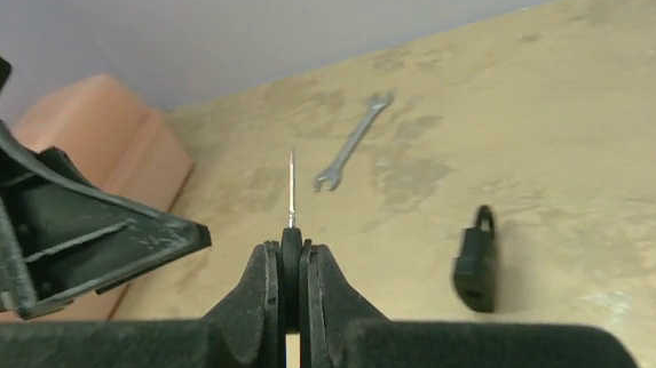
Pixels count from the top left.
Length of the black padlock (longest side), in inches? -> 3.5
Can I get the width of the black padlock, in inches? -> 1.3
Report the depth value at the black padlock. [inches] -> 15.4
